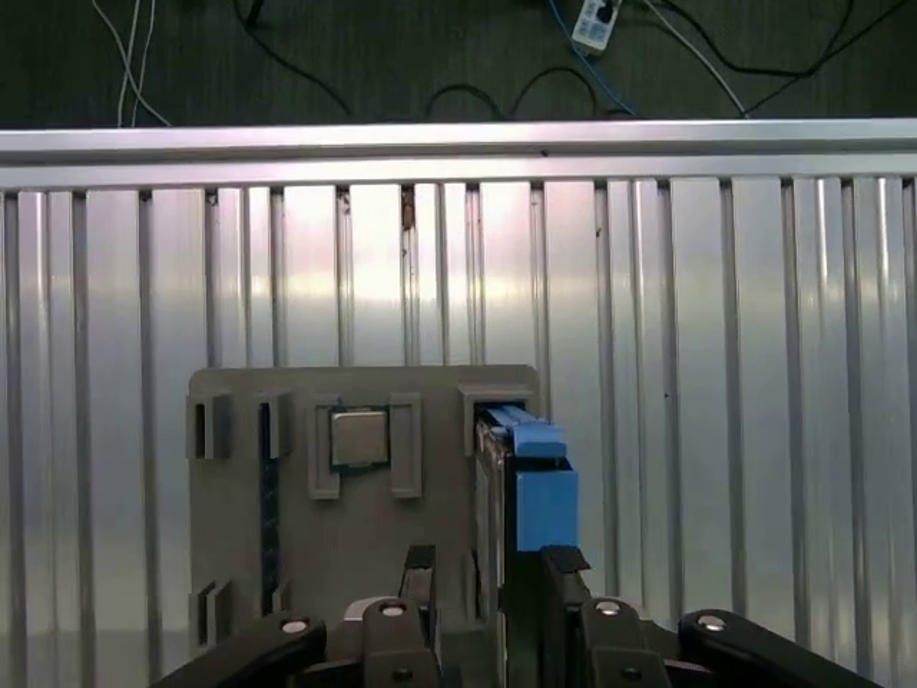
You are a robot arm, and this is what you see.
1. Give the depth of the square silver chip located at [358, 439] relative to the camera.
About 329 millimeters
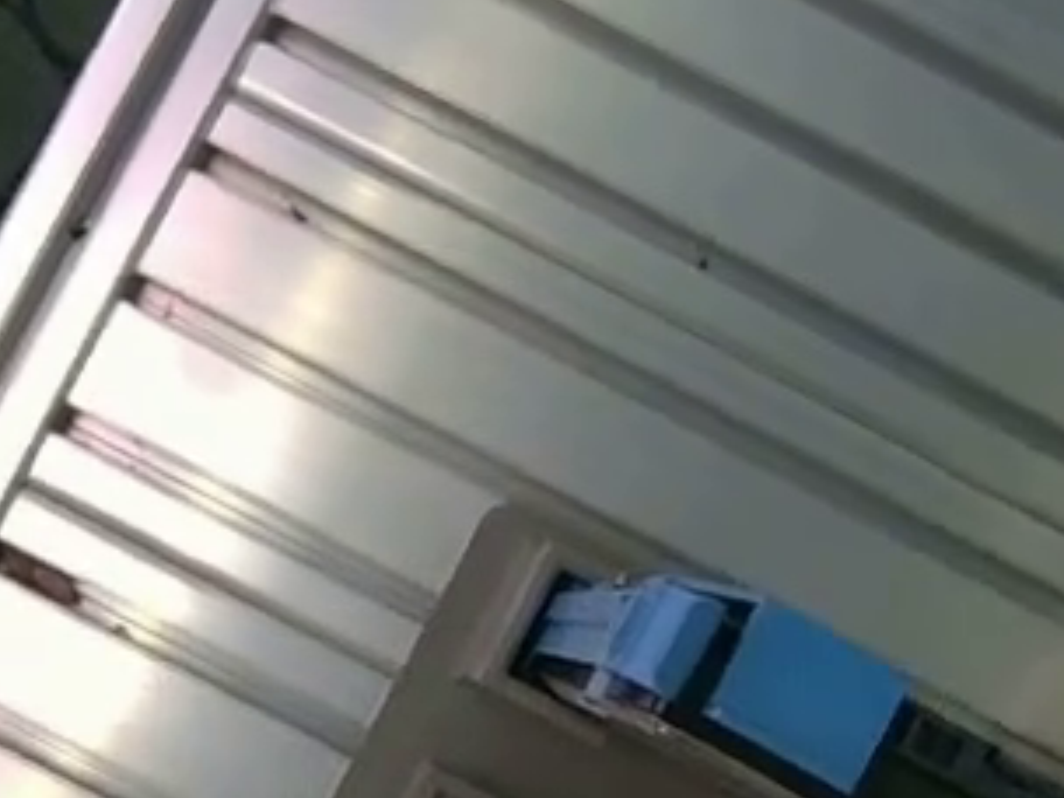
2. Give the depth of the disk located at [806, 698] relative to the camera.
About 213 millimeters
